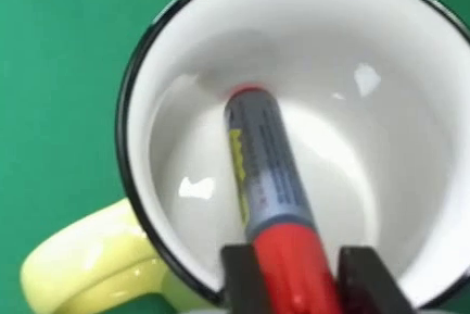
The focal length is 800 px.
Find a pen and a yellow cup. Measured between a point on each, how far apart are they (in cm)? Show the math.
Pen: pixel (267, 166), depth ~ 18.2 cm
Yellow cup: pixel (421, 73), depth ~ 18.8 cm
Difference across the image ~ 4.3 cm
Depth difference = 18.8 - 18.2 = 0.6 cm
Distance = sqrt(difference across the image**2 + depth difference**2) = sqrt(4.3**2 + 0.6**2) = 4.3 cm
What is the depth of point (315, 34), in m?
0.20
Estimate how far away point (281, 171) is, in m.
0.18
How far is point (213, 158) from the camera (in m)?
0.21
